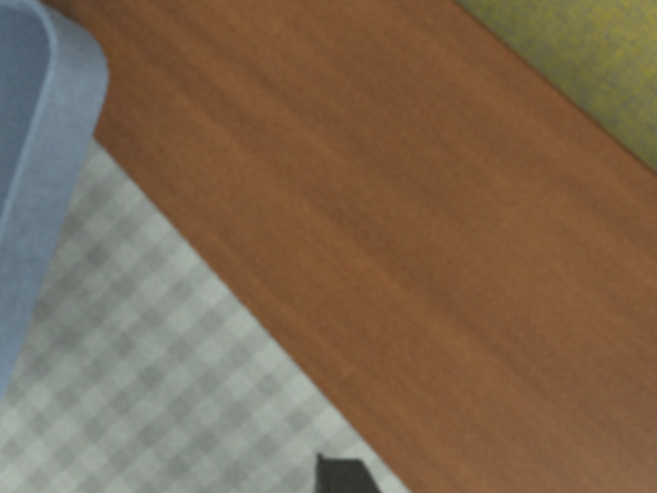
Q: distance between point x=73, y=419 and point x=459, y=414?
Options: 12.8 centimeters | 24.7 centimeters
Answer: 12.8 centimeters
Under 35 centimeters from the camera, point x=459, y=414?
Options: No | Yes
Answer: Yes
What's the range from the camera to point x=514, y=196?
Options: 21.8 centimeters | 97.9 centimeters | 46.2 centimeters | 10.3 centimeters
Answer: 21.8 centimeters
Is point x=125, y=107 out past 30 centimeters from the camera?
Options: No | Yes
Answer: No
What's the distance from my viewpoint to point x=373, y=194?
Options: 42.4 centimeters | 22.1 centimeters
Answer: 22.1 centimeters
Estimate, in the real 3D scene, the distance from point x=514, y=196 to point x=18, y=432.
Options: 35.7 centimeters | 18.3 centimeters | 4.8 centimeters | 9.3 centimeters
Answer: 18.3 centimeters
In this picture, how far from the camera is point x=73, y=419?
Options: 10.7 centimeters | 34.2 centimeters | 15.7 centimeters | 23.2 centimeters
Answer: 23.2 centimeters
